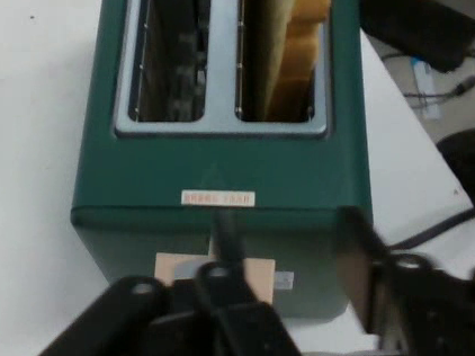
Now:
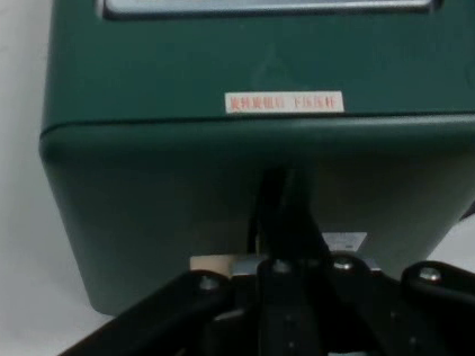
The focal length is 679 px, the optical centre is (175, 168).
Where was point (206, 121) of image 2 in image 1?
[168, 208]
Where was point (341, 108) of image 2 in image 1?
[253, 203]
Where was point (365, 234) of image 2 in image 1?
[293, 273]
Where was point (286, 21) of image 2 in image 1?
[228, 141]
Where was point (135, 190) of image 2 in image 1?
[129, 244]
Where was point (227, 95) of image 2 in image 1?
[183, 191]
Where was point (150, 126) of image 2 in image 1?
[134, 210]
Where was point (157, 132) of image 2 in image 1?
[138, 214]
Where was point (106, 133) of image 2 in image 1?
[108, 213]
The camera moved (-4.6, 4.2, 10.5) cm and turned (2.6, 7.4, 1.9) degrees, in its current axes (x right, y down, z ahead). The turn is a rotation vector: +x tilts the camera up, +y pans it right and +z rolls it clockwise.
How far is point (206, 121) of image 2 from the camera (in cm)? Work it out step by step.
Match in image 1: (168, 208)
Lens distortion: small
With the camera's turn undone = (168, 208) rotated by (-2.6, -7.4, -1.9) degrees = (81, 241)
Shift in x = 81 - 206 = -125 px
Pixels from centre = 81 - 175 = -94 px
Depth = (focal length * move right - pixels from centre * move ahead) / shift = (679 * (-4.6) - (-94) * 10.5) / (-125) = (-3123.4 - (-987)) / (-125) = -2136.4 / (-125) = 17.1 cm
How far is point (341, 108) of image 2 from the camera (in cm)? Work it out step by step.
Match in image 1: (253, 203)
Lens distortion: small
With the camera's turn undone = (253, 203) rotated by (-2.6, -7.4, -1.9) degrees = (167, 233)
Shift in x = 167 - 341 = -174 px
Pixels from centre = 167 - 175 = -8 px
Depth = (focal length * move right - pixels from centre * move ahead) / shift = (679 * (-4.6) - (-8) * 10.5) / (-174) = (-3123.4 - (-84)) / (-174) = -3039.4 / (-174) = 17.5 cm
